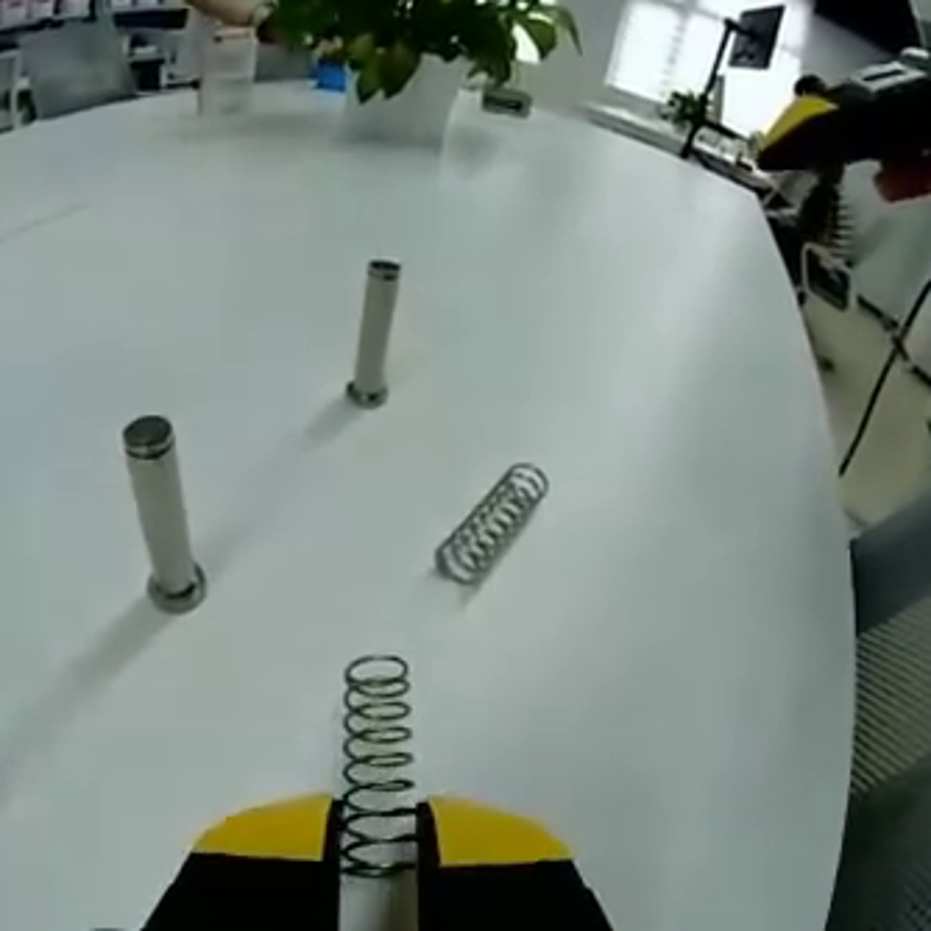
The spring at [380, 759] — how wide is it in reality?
17 mm.

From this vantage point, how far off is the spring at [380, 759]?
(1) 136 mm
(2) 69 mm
1

